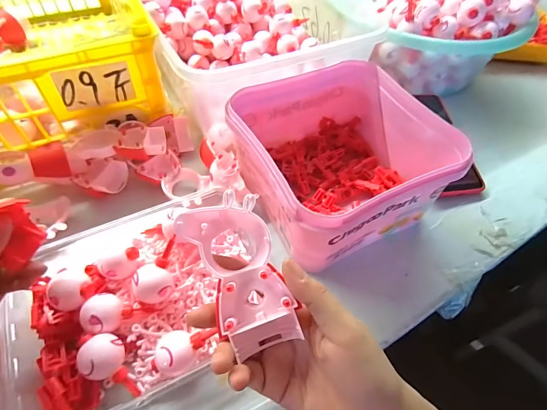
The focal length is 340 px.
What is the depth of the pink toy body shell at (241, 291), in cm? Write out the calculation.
Endpoints: (225, 190), (286, 341)
True size ≈ 10.7 cm
Apparent size = √((286 - 225)² + (341 - 190)²) = 163 px
Depth = focal length · true size / apparent size = 340 · 10.7 / 163 = 22.3 cm
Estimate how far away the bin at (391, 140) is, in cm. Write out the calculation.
Endpoints: (275, 229), (463, 133)
True size ≈ 23.6 cm
Apparent size = √((463 - 275)² + (229 - 133)²) = 211 px
Depth = focal length · true size / apparent size = 340 · 23.6 / 211 = 38.0 cm
